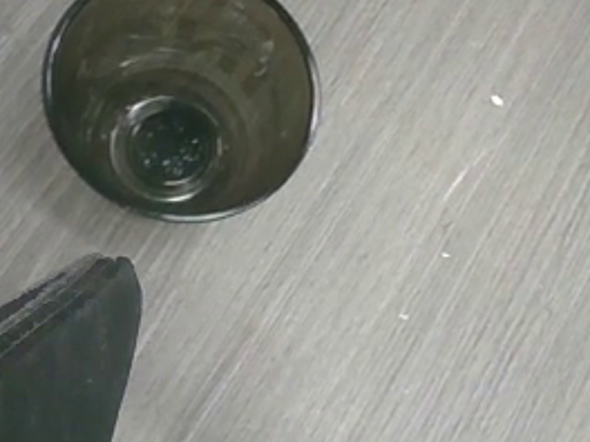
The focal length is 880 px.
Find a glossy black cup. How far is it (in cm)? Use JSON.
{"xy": [177, 70], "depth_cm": 36.8}
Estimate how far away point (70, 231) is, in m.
0.353
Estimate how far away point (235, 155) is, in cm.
36.9
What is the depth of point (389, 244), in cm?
39.6
